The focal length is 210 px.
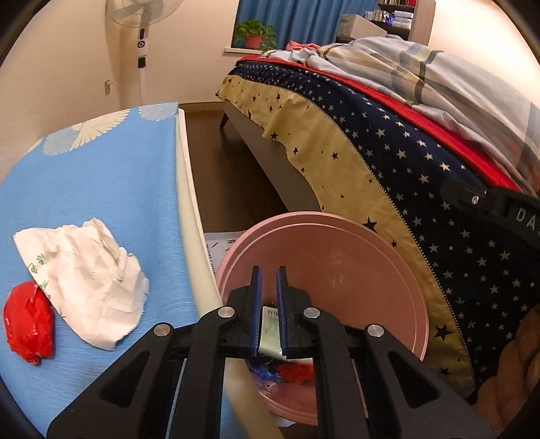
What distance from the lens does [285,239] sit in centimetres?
26.8

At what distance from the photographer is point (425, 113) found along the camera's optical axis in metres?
0.234

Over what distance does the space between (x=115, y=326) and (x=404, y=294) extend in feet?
1.013

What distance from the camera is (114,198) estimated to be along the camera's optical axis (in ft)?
0.591

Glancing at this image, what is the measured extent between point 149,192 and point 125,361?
0.586ft

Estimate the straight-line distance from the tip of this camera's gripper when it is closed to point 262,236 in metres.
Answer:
0.112

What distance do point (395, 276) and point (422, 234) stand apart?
0.232 feet

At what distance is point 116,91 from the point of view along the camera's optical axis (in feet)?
2.793

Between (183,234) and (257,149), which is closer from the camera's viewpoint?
(183,234)

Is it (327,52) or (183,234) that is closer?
(183,234)

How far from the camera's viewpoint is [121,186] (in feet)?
0.638

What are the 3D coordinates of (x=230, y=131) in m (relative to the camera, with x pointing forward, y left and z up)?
(1.127, 0.236, 0.525)

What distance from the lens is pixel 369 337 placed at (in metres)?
0.061

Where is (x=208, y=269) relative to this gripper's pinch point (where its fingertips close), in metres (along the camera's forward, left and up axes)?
(0.015, 0.045, -0.001)

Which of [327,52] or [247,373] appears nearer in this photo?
[247,373]

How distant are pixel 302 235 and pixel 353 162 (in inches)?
5.34

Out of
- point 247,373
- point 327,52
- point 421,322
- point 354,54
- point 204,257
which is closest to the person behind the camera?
point 247,373

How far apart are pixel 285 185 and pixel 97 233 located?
441 mm

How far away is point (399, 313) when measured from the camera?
0.729 ft

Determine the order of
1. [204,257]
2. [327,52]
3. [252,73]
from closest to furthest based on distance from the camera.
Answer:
[204,257] → [327,52] → [252,73]

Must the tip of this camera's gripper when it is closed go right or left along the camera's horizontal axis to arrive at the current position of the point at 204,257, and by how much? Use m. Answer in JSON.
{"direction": "left", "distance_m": 0.050}

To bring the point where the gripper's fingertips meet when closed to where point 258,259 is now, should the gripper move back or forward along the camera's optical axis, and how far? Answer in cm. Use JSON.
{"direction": "forward", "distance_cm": 12.2}

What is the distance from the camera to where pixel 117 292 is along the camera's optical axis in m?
0.104

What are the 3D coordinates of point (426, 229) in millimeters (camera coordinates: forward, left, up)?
(198, -187, -11)

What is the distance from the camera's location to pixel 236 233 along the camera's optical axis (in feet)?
1.878

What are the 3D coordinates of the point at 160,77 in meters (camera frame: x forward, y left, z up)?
(1.000, 0.730, 0.952)

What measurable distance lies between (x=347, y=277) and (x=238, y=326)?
270 mm
